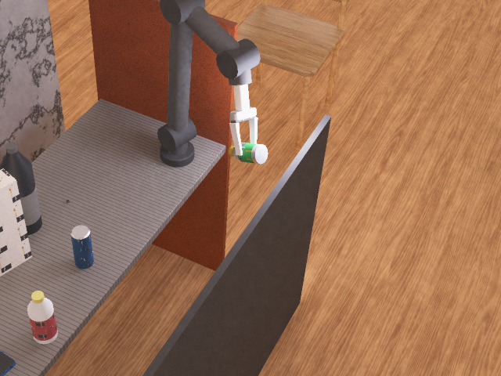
**Question:** depth of the surface at (12, 69)
A rough figure will do.
**Answer:** 2.6 metres

**Question:** Is it the surface at (160, 111) or the can seen at (82, 247) that's closer to the camera?
**Answer:** The can seen at (82, 247)

**Question:** Estimate depth: the bottle seen at (25, 186). A rough figure will do.
**Answer:** 2.2 metres

**Question:** which one closer to camera, the surface at (178, 132) or the surface at (25, 302)?
**Answer:** The surface at (25, 302)

